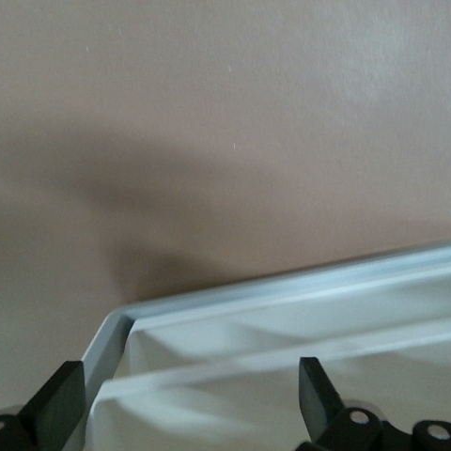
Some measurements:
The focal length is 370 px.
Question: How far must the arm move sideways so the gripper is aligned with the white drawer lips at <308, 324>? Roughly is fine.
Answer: Maybe 3 inches to the right.

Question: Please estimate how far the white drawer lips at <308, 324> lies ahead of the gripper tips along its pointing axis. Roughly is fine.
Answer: 3 inches more.

